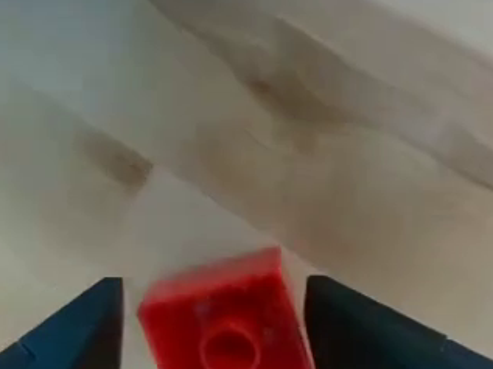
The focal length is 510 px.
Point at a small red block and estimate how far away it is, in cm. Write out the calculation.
Position in the image: (227, 357)
Endpoints: (158, 366), (298, 326)
Span in pixels = √((298 − 158)² + (366 − 326)²) = 146 px
Physical span ≈ 3.2 cm
Depth = focal length × physical span ÷ span in pixels = 510 × 3.2 ÷ 146 = 11.2 cm
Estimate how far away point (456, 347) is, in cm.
7.3
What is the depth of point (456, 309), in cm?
12.1
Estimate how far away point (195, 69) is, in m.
0.12
